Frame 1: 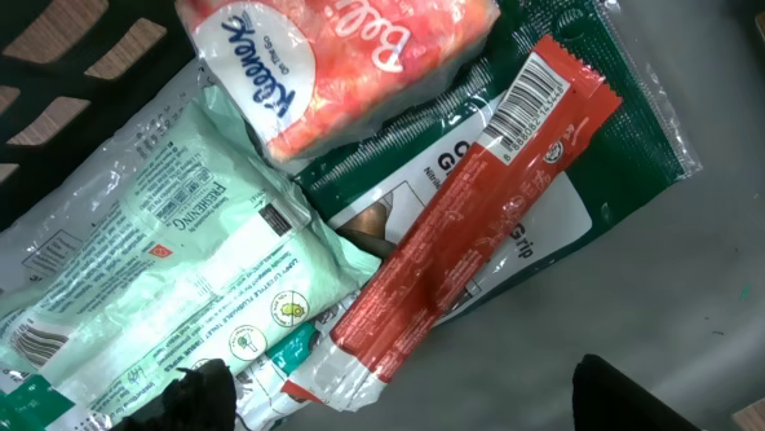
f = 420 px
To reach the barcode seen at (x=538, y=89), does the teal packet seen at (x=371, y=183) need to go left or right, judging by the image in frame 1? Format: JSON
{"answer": "right"}
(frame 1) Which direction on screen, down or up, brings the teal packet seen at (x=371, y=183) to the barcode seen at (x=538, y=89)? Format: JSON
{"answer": "up"}
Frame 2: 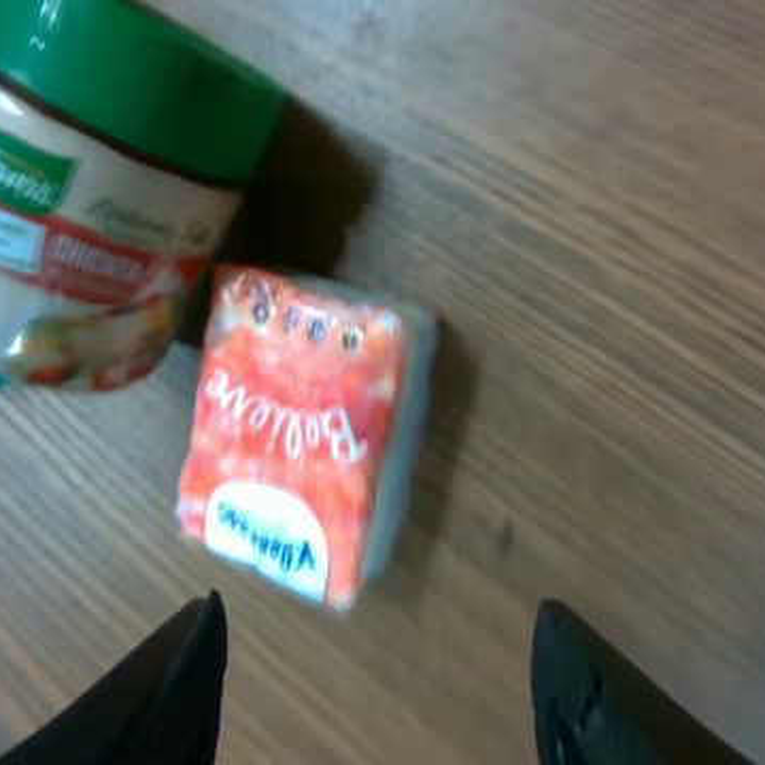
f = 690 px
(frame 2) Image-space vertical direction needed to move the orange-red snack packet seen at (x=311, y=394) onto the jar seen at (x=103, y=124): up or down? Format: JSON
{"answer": "up"}
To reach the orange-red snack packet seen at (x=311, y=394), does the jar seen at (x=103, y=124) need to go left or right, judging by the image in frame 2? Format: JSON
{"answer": "right"}
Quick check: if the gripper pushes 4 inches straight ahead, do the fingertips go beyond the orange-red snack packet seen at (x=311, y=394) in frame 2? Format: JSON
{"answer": true}
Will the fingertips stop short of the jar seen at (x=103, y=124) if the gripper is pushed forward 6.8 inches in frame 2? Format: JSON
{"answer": false}
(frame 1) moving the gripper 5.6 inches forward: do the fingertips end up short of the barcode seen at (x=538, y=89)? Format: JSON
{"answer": false}
